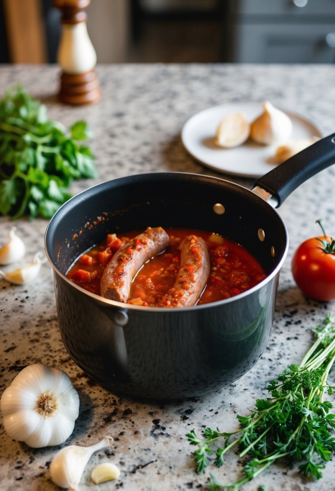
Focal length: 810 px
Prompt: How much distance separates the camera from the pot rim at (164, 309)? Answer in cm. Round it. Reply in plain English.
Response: Along the camera's viewing axis, the pot rim at (164, 309) is 53cm out.

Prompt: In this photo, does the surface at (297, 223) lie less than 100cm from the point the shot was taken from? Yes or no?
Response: yes

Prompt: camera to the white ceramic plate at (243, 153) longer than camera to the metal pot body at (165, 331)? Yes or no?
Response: yes

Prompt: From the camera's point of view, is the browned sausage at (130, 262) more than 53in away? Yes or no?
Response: no

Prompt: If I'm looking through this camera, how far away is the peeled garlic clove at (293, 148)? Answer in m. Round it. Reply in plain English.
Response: The estimated depth of the peeled garlic clove at (293, 148) from the camera is 0.88m.

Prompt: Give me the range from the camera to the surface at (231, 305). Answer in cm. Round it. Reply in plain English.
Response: The surface at (231, 305) appears at a camera distance of 54cm.

